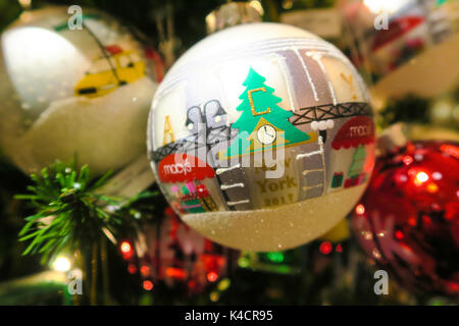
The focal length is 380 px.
Q1. How far is the white christmas ornament at 262,138 to the green pine branch at 66,211? Report lengths in metres. Roughly is fine.
A1. It comes to 0.08 metres.

Q2. What's the green pine branch at 66,211's width? Report lengths in metres. Roughly is fine.
A2. 0.05 metres, roughly.

Q3. With the gripper opened to 0.05 metres, will the white christmas ornament at 262,138 fit between the fingers? Reply YES or NO.
A3. NO

